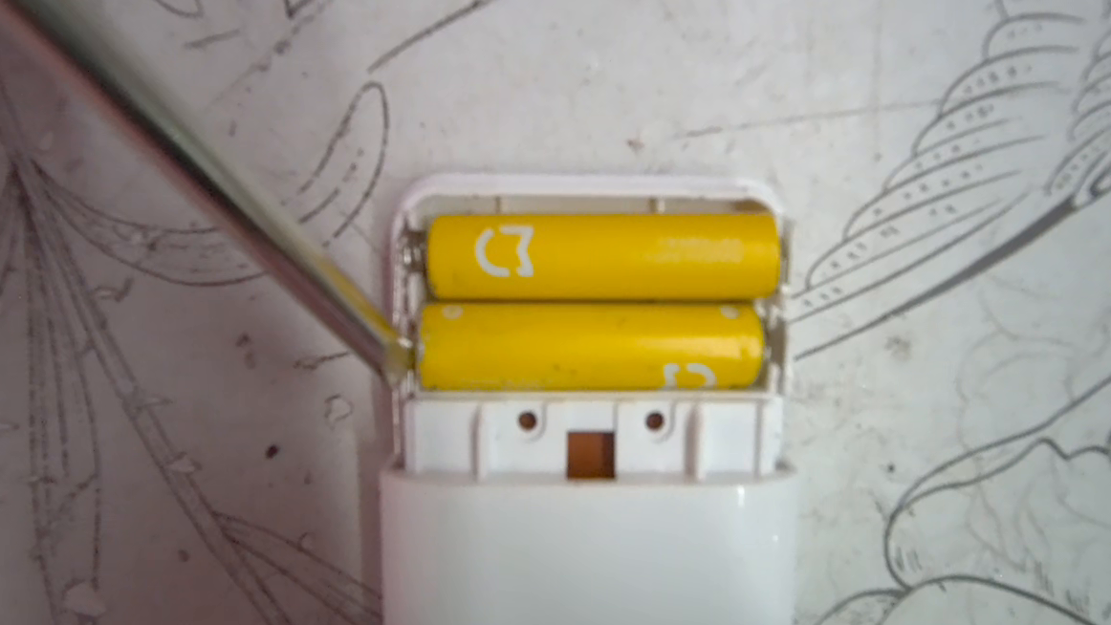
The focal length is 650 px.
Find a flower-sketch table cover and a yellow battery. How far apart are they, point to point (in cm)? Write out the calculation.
Flower-sketch table cover: at (1071, 10), depth ≈ 9.1 cm
Yellow battery: at (484, 344), depth ≈ 7.9 cm
Gap across the image ≈ 9.2 cm
Depth gap = 9.1 - 7.9 = 1.2 cm
Total distance = √(gap across the image² + depth gap²) = √(9.2² + 1.2²) = 9.3 cm
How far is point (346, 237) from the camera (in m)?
0.09
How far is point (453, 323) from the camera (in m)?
0.08
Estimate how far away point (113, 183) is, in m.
0.09
